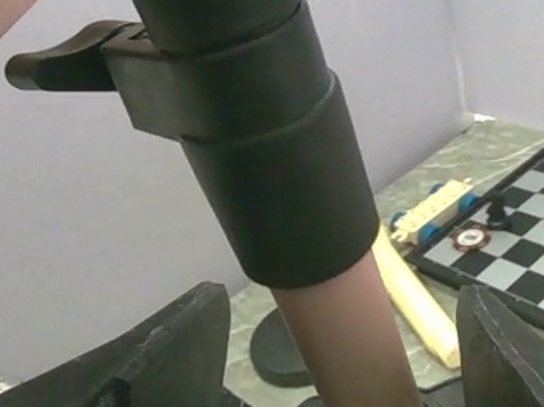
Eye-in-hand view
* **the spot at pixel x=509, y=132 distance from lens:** 89.1 cm
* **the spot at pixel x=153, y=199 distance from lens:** 74.9 cm
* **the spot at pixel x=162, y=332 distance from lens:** 11.4 cm
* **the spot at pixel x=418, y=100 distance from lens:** 92.7 cm
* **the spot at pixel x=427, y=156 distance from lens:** 96.2 cm
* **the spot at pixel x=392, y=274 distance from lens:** 67.2 cm
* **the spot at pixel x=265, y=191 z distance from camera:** 9.5 cm
